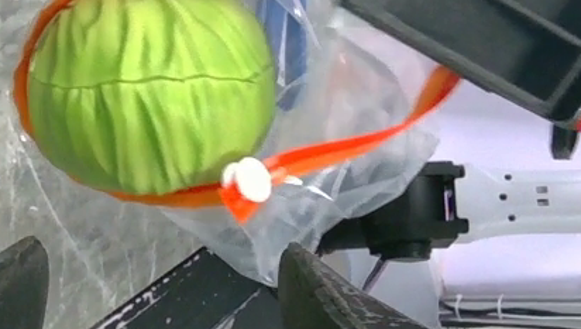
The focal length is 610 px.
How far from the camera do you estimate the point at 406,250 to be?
547mm

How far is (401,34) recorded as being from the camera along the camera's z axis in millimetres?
193

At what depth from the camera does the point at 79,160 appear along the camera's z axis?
0.671 feet

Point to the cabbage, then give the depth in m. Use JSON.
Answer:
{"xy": [151, 78], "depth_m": 0.194}

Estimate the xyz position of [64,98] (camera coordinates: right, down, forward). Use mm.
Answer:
(-76, -22, 197)

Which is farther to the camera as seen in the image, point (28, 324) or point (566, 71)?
point (566, 71)

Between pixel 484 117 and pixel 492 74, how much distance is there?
63.5 cm

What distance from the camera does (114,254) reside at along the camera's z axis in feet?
1.370

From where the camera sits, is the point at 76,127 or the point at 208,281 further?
the point at 208,281

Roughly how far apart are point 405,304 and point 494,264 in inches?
5.87

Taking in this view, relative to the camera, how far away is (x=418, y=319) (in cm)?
82.6

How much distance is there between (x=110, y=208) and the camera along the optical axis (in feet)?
1.379

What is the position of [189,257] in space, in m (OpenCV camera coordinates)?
(-0.082, 0.075, 0.484)

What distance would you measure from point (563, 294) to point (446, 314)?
0.482 ft

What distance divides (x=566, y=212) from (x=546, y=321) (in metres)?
0.347

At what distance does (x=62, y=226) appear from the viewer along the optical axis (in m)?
0.384

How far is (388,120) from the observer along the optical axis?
0.732 ft

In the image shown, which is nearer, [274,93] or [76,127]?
[76,127]
